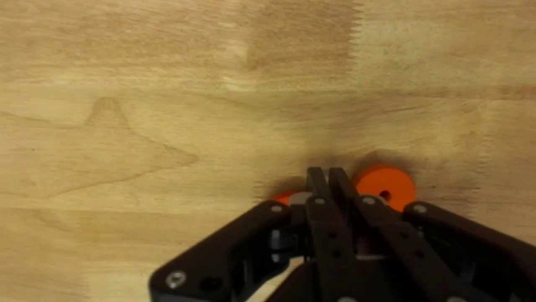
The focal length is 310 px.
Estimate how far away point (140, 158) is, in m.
0.18
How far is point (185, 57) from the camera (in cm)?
16.5
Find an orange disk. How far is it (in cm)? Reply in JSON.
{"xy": [384, 181], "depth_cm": 17.1}
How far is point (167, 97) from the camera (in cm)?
17.1
